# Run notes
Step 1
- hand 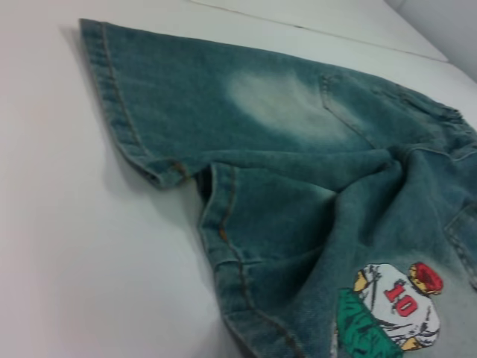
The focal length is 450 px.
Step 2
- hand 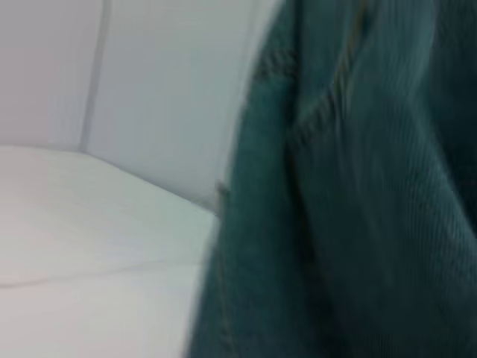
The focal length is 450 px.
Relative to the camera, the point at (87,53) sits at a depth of 104.9 centimetres.
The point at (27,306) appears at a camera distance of 37.4 centimetres.
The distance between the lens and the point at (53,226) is 56.7 centimetres.
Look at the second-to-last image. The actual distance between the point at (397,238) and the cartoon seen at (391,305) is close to 5.2 centimetres.
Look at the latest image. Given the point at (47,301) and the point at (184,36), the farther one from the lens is the point at (184,36).
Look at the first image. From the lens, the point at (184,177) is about 26.6 centimetres away.
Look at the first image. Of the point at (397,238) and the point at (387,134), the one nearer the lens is the point at (397,238).
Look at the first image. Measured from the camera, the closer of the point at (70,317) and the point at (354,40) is the point at (70,317).
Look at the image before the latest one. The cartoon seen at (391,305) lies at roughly 30.0 centimetres from the camera.
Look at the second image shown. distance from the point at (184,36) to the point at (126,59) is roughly 17.2 centimetres
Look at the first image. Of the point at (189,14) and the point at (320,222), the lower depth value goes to the point at (320,222).
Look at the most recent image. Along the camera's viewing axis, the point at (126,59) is 102.4 centimetres out.
